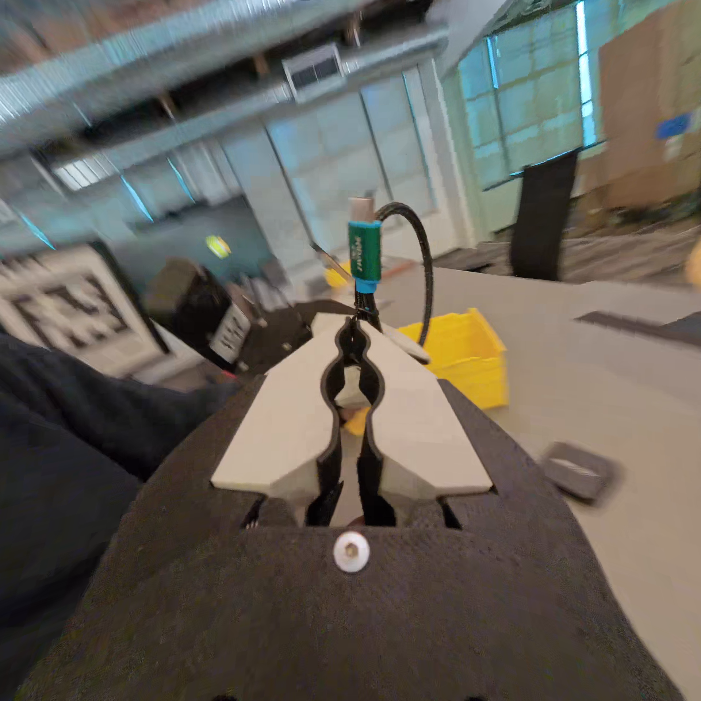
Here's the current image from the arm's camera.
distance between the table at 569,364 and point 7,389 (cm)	71.9
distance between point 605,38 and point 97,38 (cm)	622.4
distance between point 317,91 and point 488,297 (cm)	419.1
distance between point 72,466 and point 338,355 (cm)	31.0
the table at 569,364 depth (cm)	49.6
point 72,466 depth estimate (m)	0.264
